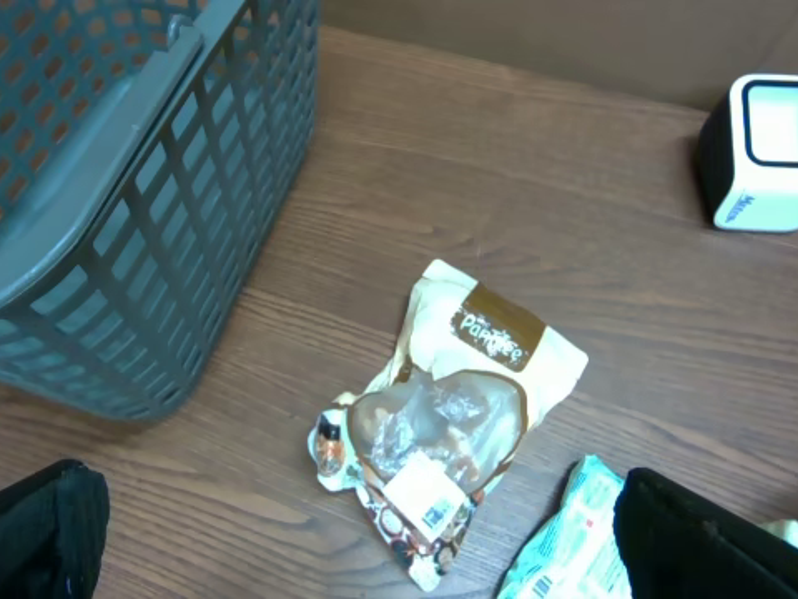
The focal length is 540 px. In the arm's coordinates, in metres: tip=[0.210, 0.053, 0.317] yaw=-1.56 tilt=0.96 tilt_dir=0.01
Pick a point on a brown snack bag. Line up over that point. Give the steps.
Brown snack bag: pixel (414, 441)
Spot straight below the gripper: (349, 573)
Error right in the image ≈ 0.046 m
Error up in the image ≈ 0.085 m
Image right, in the arm's axes = (cos(yaw), sin(yaw)) = (cos(-1.56), sin(-1.56)) = (0.011, -1.000)
Image up, in the arm's axes = (-sin(yaw), cos(yaw)) = (1.000, 0.011)
Move = error right · image right + error up · image up = 0.046 · (0.011, -1.000) + 0.085 · (1.000, 0.011) = (0.086, -0.045) m
New position = tip + move = (0.210, 0.053) + (0.086, -0.045) = (0.296, 0.008) m
Length of the move = √(0.086² + (-0.045)²) = 0.097 m
Already lined up (within 0.02 m)? 0.097 ≥ 0.02, so no
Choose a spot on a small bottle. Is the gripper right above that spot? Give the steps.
Small bottle: pixel (330, 456)
Spot straight below the gripper: (349, 573)
Error right in the image ≈ -0.015 m
Error up in the image ≈ 0.074 m
Image right, in the arm's axes = (cos(yaw), sin(yaw)) = (cos(-1.56), sin(-1.56)) = (0.011, -1.000)
Image up, in the arm's axes = (-sin(yaw), cos(yaw)) = (1.000, 0.011)
Move = error right · image right + error up · image up = -0.015 · (0.011, -1.000) + 0.074 · (1.000, 0.011) = (0.074, 0.016) m
New position = tip + move = (0.210, 0.053) + (0.074, 0.016) = (0.284, 0.069) m
Length of the move = √(0.074² + 0.016²) = 0.076 m
Lined up (within 0.02 m)? 0.076 ≥ 0.02, so no
